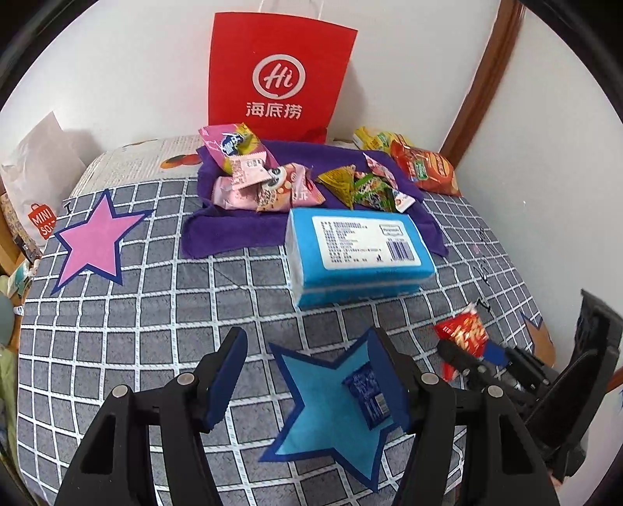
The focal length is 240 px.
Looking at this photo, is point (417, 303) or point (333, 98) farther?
point (333, 98)

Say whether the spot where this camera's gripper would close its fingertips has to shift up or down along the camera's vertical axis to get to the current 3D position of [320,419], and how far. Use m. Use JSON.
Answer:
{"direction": "down", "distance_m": 0.096}

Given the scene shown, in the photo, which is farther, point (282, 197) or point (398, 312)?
point (282, 197)

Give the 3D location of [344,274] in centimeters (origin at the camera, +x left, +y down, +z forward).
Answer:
(-3.4, 0.4, 21.6)

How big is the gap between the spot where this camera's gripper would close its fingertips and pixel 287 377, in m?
0.095

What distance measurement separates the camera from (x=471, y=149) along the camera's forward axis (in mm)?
554

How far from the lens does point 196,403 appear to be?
6.5 centimetres

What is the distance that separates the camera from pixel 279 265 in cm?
27.1

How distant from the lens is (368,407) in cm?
18.6

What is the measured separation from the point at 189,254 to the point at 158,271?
42mm

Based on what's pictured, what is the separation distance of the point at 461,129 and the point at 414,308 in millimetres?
652

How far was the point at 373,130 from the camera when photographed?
47.1 centimetres

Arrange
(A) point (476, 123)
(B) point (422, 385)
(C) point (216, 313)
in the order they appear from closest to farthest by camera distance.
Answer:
(B) point (422, 385) → (C) point (216, 313) → (A) point (476, 123)

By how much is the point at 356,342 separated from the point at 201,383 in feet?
0.626

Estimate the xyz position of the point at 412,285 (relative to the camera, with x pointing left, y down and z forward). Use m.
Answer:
(-0.123, 0.018, 0.263)

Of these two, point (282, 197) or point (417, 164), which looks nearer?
point (282, 197)

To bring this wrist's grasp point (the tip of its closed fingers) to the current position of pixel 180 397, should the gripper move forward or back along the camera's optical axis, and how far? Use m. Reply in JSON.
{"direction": "back", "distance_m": 0.068}

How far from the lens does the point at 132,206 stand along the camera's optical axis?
273 millimetres

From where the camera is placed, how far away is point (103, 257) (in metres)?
0.220

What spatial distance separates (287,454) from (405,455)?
0.387 feet

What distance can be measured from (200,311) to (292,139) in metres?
0.347

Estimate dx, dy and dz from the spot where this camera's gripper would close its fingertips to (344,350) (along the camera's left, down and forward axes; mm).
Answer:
(-37, 46, 100)

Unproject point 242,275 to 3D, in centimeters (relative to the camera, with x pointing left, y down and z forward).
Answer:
(7.0, 0.6, 25.3)

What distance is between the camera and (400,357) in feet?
0.288

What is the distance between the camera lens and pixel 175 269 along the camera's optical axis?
0.237 metres

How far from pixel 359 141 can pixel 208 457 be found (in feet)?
1.997

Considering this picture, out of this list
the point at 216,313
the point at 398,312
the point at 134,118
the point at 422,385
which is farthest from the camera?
the point at 134,118
